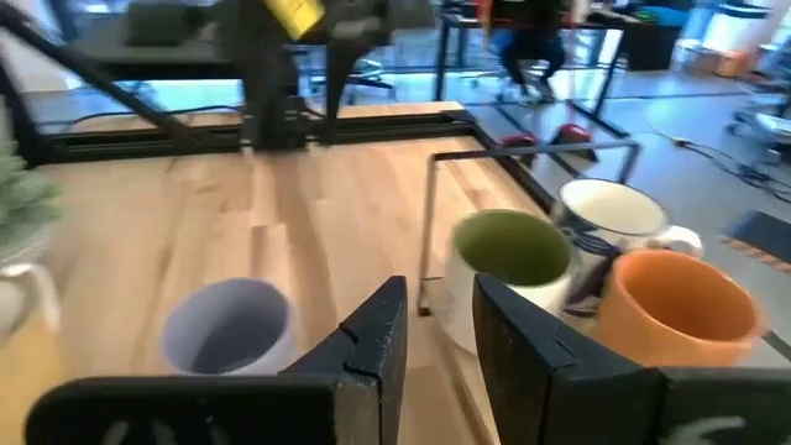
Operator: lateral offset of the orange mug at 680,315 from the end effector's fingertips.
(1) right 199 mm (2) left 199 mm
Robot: 1
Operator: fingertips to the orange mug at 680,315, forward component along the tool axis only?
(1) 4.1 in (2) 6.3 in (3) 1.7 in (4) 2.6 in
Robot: 2
